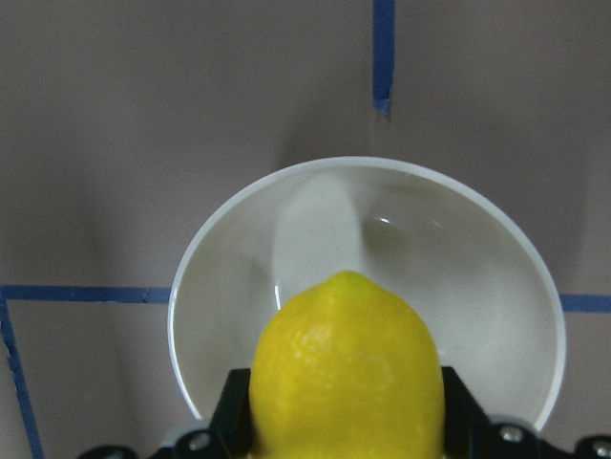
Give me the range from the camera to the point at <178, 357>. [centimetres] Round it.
about 18 centimetres
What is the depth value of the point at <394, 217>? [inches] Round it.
about 9 inches
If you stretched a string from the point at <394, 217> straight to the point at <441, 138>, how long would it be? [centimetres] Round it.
about 4 centimetres
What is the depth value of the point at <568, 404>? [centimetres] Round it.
about 24 centimetres
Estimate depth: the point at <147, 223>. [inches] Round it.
about 10 inches
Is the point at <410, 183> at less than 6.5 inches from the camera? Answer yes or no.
no
